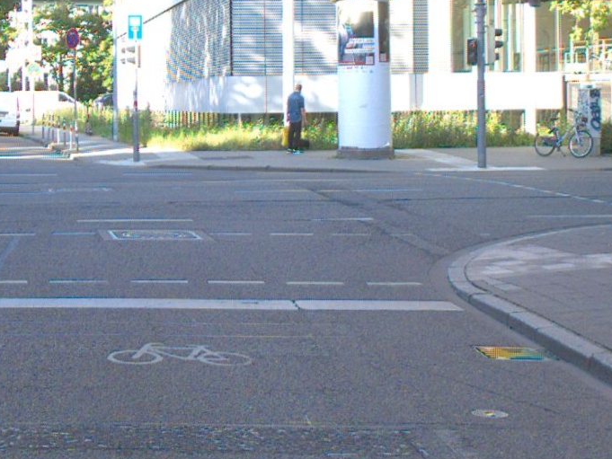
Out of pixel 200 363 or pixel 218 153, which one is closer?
pixel 200 363

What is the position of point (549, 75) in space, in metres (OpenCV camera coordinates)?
(8.10, -4.90, 48.90)

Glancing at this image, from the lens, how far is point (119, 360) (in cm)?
880

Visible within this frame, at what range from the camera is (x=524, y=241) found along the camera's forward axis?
16.2 metres

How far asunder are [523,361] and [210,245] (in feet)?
21.7

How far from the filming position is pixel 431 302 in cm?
1174

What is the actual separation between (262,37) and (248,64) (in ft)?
3.16

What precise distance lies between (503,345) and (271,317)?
1.80 m

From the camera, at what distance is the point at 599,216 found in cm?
1937

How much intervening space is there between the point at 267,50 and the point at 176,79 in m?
15.5

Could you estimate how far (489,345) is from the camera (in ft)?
32.7

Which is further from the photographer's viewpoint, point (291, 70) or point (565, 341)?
point (291, 70)

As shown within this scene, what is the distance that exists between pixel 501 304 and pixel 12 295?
12.6 feet

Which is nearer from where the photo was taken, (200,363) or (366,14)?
(200,363)

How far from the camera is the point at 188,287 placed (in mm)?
12249

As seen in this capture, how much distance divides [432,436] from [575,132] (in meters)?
29.9

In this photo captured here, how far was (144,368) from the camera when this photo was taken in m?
8.52

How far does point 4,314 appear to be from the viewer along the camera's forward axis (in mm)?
10403

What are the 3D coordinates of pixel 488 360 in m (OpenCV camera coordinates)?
(1.13, 0.77, 9.25)

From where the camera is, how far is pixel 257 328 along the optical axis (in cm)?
1030

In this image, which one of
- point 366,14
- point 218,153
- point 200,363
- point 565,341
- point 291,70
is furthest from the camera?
point 291,70

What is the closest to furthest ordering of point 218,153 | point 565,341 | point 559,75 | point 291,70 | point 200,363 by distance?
point 200,363, point 565,341, point 218,153, point 291,70, point 559,75

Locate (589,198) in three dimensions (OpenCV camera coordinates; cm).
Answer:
(427, -47, 2245)
